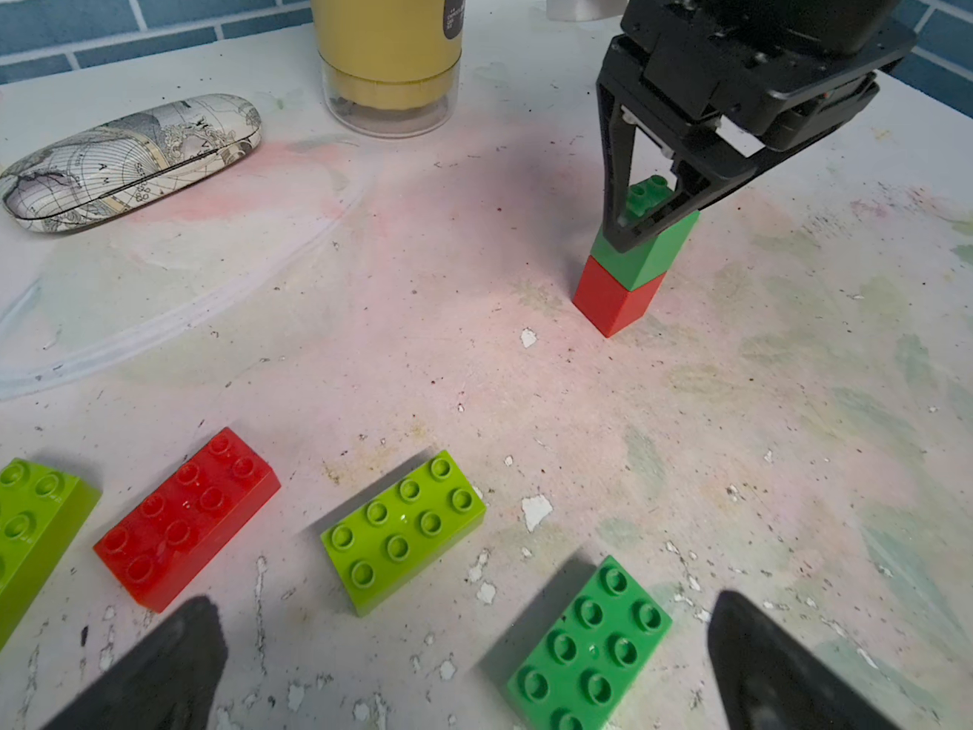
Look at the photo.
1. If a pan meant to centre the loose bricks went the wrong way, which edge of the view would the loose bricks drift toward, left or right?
Left
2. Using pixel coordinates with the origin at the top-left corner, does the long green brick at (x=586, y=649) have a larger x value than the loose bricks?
Yes
